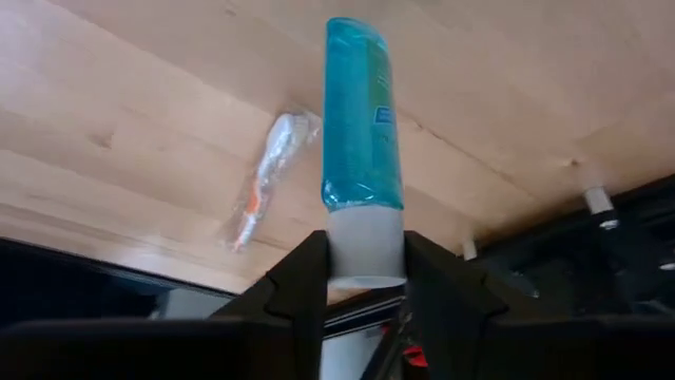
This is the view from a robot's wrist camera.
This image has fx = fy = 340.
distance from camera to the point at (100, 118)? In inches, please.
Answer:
Looks like 8.0 inches.
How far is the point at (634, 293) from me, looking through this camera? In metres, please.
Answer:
About 0.265 metres from the camera.
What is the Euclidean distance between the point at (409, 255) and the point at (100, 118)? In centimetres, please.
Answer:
It's about 20.4 centimetres.
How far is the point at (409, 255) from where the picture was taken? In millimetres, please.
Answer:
97 millimetres from the camera.
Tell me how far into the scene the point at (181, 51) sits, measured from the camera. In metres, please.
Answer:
Maybe 0.164 metres.
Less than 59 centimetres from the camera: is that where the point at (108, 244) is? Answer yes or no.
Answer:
yes
